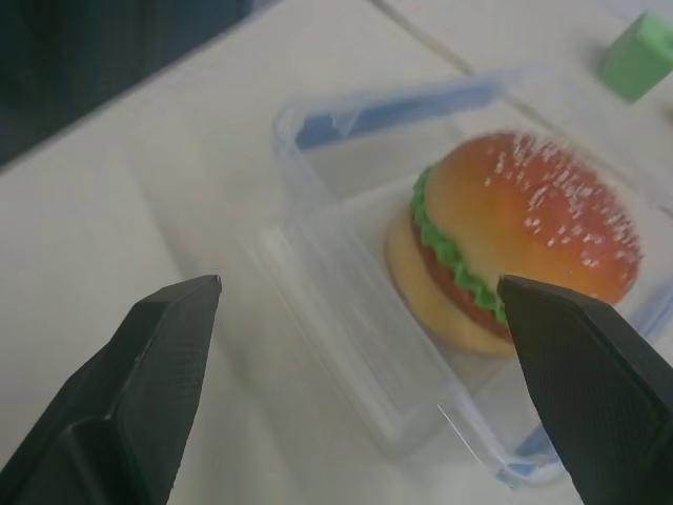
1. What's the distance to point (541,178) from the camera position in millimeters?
155 mm
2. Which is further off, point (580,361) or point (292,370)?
point (292,370)
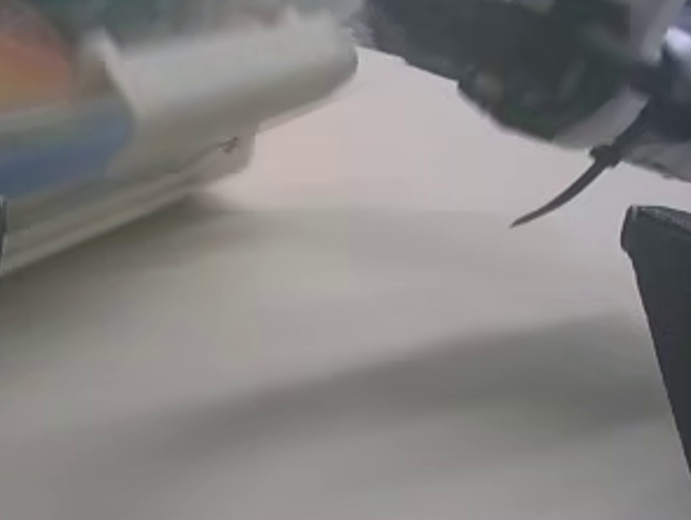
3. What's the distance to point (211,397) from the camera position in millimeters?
334 mm
